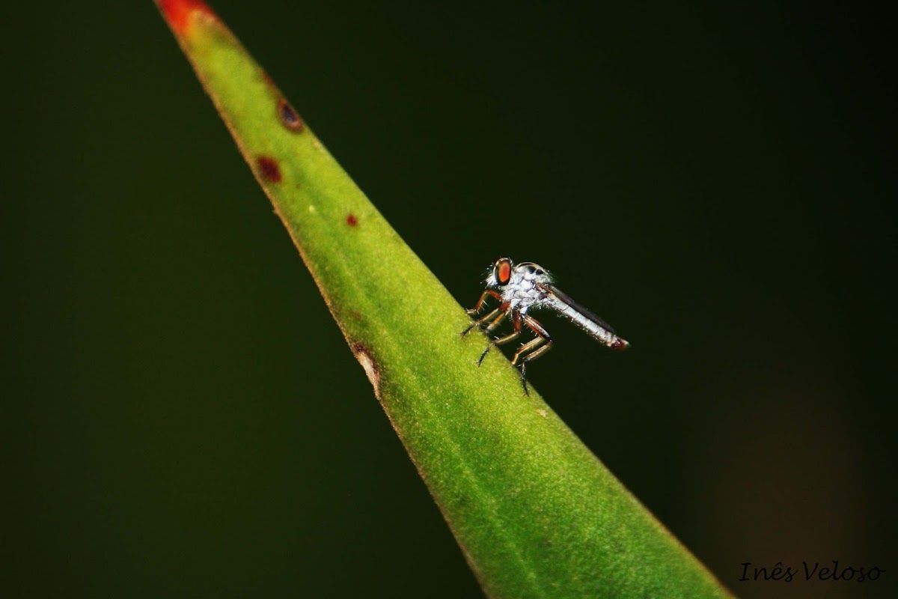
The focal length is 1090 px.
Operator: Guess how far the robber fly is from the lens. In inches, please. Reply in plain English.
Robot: About 3.3 in.
